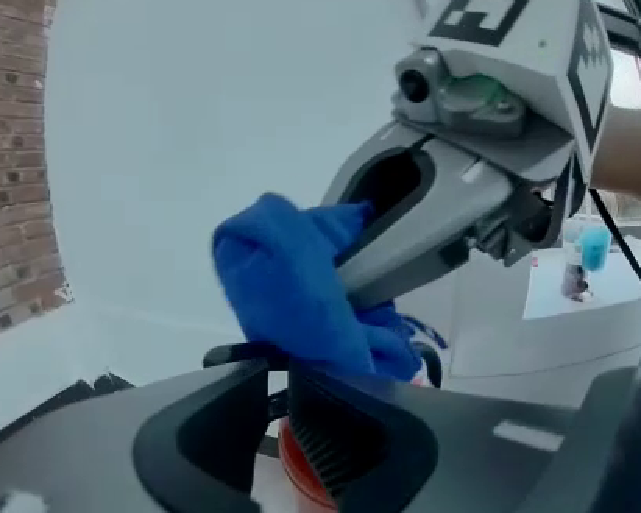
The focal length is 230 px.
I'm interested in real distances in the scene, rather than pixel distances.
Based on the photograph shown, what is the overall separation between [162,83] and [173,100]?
0.052m

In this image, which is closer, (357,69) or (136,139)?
(357,69)

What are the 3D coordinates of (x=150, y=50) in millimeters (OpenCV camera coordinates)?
(-307, -405, 284)

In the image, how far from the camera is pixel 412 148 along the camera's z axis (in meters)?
0.119

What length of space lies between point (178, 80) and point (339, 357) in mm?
469

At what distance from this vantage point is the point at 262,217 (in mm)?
89

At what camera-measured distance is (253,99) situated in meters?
0.289

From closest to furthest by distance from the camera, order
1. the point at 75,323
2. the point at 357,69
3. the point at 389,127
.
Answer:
the point at 389,127
the point at 357,69
the point at 75,323

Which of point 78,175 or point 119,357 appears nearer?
point 78,175

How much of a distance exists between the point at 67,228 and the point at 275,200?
2.638 feet

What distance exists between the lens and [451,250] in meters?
0.097

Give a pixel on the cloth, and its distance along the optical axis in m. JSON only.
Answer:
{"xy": [292, 289], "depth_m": 0.087}

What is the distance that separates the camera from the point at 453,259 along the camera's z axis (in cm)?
10.2

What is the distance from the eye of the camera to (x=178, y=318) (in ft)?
1.375

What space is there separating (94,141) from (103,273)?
34.4 cm

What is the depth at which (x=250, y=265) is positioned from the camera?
0.087 meters

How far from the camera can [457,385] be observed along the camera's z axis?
325 millimetres

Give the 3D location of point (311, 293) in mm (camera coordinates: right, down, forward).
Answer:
(-3, 14, 88)
